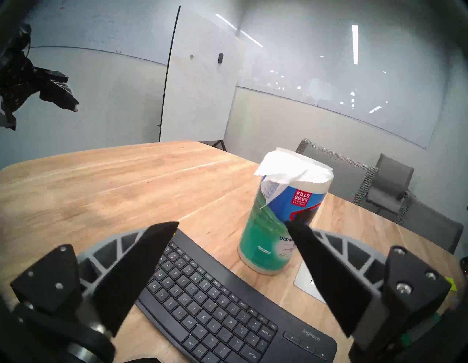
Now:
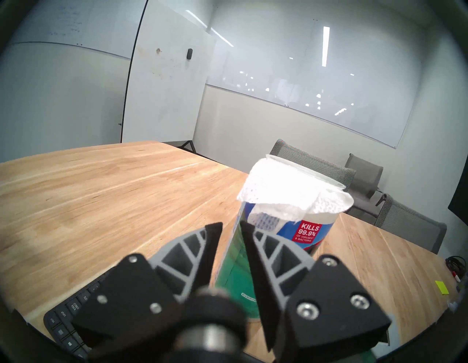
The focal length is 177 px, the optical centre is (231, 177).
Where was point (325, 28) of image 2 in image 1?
[353, 26]
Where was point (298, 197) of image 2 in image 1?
[291, 171]
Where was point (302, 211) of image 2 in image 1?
[292, 178]
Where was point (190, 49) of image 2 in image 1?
[221, 54]
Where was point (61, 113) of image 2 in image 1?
[105, 114]
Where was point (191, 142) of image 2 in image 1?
[222, 142]
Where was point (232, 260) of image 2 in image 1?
[252, 222]
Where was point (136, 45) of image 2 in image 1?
[171, 52]
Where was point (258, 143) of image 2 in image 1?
[288, 142]
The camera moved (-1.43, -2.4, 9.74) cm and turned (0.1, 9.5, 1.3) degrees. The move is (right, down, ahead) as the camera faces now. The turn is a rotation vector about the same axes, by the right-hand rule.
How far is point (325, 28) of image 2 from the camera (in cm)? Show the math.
Match in image 1: (353, 26)
Lens distortion: too large to triangulate
Estimated depth ≈ 184.6 cm
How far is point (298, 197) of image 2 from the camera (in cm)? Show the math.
Match in image 1: (291, 171)
Lens distortion: small
With the camera's turn undone = (291, 171) rotated by (-0.1, -9.5, -1.3) degrees = (260, 171)
Disparity in x = 260 − 298 = -38 px
Pixels from centre = 260 − 231 = 29 px
Depth = (focal length × move right − pixels from centre × move ahead) / disparity = (177 × (-1.43) − 29 × 9.74) / (-38) = (-253.11 − 282.46) / (-38) = -535.57 / (-38) = 14.1 cm
